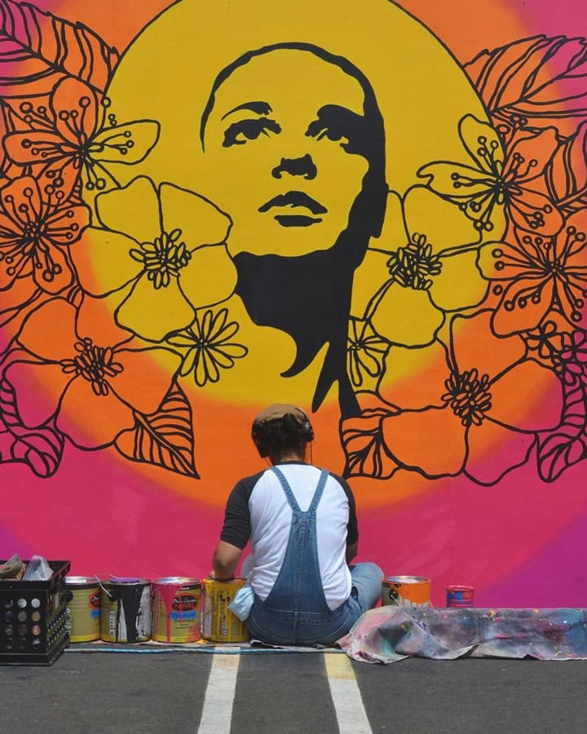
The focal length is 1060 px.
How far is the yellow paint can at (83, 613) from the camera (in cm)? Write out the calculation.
Edge pixels: (82, 576), (85, 642)
Actual size ≈ 31.7 cm
Size in pixels = √((85 - 82)² + (642 - 576)²) = 66 px
Distance = focal length · actual size / size in pixels = 1060 · 31.7 / 66 = 509.1 cm
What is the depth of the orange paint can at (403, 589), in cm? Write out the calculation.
Edge pixels: (381, 591), (431, 591)
Actual size ≈ 24.3 cm
Size in pixels = 431 - 381 = 50 px
Distance = focal length · actual size / size in pixels = 1060 · 24.3 / 50 = 515.2 cm
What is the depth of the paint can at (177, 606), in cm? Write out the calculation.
Edge pixels: (176, 577), (176, 644)
Actual size ≈ 32.0 cm
Size in pixels = 644 - 577 = 67 px
Distance = focal length · actual size / size in pixels = 1060 · 32.0 / 67 = 506.3 cm
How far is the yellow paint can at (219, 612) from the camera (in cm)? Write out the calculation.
Edge pixels: (224, 581), (224, 643)
Actual size ≈ 29.4 cm
Size in pixels = 643 - 581 = 62 px
Distance = focal length · actual size / size in pixels = 1060 · 29.4 / 62 = 502.6 cm
